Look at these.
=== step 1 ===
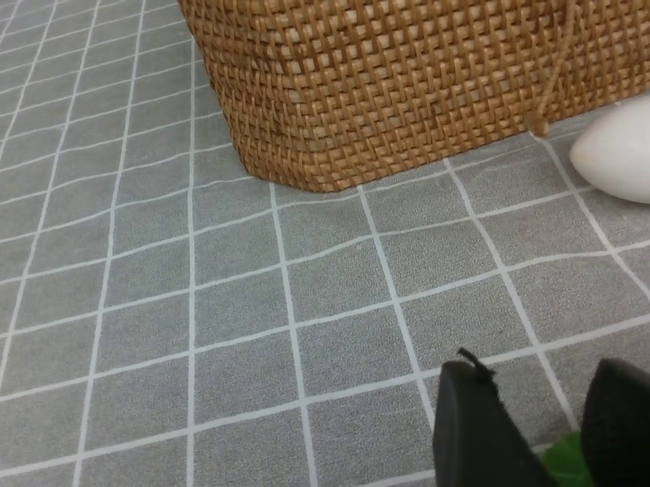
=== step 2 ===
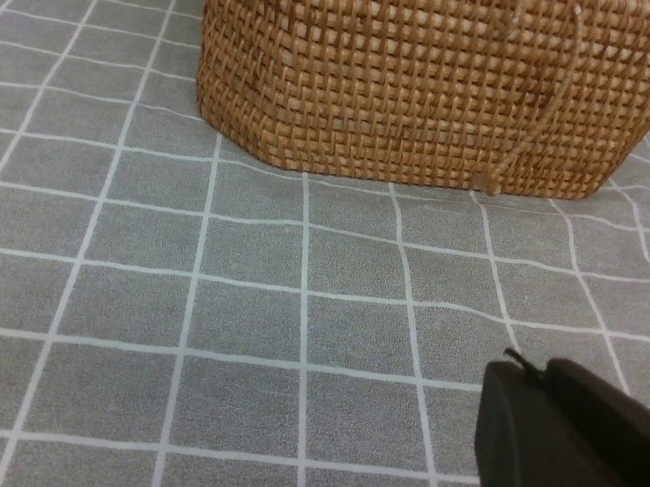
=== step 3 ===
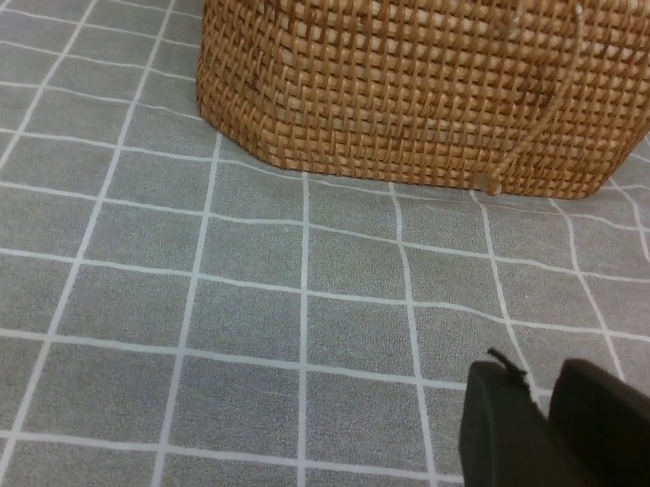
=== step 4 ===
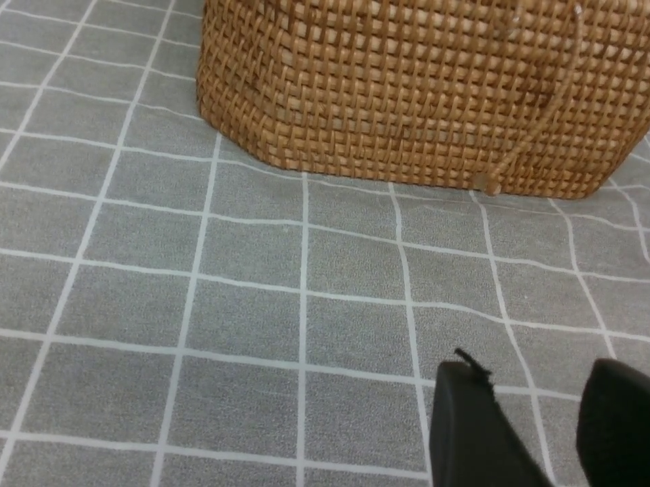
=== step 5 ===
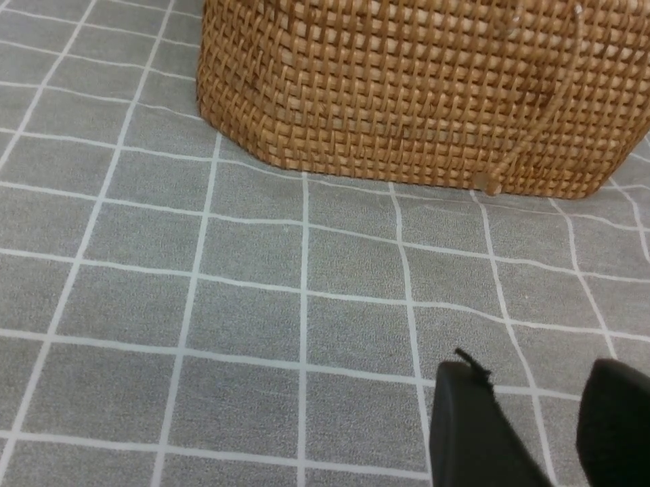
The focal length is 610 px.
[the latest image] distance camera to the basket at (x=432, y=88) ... 30.5 cm.
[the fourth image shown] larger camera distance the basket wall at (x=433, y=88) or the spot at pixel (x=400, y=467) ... The basket wall at (x=433, y=88).
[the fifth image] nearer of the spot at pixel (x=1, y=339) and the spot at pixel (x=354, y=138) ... The spot at pixel (x=1, y=339).
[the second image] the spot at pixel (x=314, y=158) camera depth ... 32.8 cm.
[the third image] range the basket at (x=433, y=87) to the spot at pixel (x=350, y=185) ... 6.6 cm.
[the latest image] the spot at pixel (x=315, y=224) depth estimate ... 30.7 cm.
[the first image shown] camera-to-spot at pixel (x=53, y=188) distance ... 40.5 cm.
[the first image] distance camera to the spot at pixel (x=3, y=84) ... 53.3 cm.
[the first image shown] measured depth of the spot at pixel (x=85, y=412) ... 27.4 cm.
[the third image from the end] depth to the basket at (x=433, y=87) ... 30.5 cm.
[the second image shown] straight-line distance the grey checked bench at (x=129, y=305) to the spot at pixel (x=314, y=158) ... 13.1 cm.
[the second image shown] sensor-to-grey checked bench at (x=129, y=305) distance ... 24.8 cm.
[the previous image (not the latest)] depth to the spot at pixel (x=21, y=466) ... 19.5 cm.
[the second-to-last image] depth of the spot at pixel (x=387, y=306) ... 28.0 cm.
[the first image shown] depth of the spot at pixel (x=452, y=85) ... 31.1 cm.
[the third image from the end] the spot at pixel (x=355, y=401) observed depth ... 24.1 cm.
